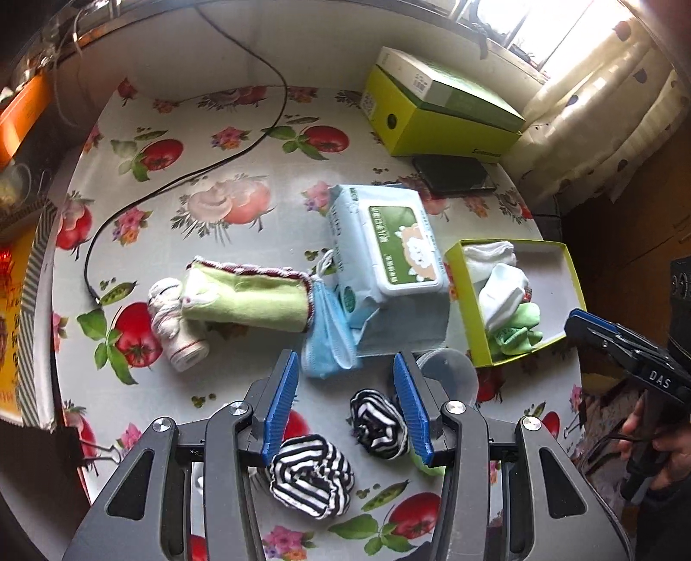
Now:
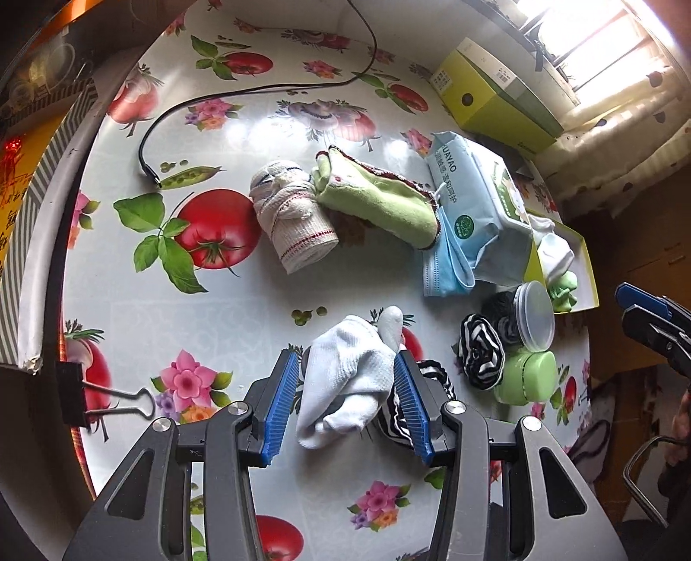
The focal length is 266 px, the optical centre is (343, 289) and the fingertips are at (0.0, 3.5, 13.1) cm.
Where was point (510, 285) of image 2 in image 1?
[422, 348]
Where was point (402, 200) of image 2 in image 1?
[263, 294]
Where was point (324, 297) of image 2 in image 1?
[214, 385]
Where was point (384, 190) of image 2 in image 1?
[245, 289]
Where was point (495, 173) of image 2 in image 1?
[387, 226]
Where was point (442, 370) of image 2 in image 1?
[327, 444]
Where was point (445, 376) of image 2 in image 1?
[331, 449]
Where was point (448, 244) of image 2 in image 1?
[326, 323]
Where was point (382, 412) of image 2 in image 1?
[265, 475]
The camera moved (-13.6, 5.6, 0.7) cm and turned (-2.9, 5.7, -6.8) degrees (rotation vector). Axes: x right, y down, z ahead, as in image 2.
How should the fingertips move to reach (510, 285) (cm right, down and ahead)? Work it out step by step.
Match in image 1: (422, 348)
Lens distortion: too large to triangulate
Depth ~ 24.5 cm
Right of the camera ~ 17.8 cm
Down from the camera ~ -0.5 cm
From the fingertips = (right, down, depth) - fingertips = (17.8, -0.5, 24.5) - (0.0, 3.5, 13.1) = (17.8, -4.0, 11.4) cm
Between the fingers? no
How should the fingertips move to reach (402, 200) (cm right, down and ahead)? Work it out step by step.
Match in image 1: (263, 294)
Lens distortion: small
Corrected for the turn = (263, 294) rotated by (2.9, -5.7, 6.8) degrees = (234, 269)
Shift in x = 234 - 402 = -168 px
Pixels from centre = 234 - 343 = -109 px
Depth = (focal length * move right - pixels from centre * move ahead) / shift = (266 * (-13.6) - (-109) * 0.7) / (-168) = (-3617.6 - (-76.3)) / (-168) = -3541.3 / (-168) = 21.1 cm
Right of the camera ~ 5.0 cm
Down from the camera ~ -7.6 cm
From the fingertips = (right, down, depth) - fingertips = (5.0, -7.6, 21.1) - (0.0, 3.5, 13.1) = (5.0, -11.1, 8.0) cm
Between the fingers? no
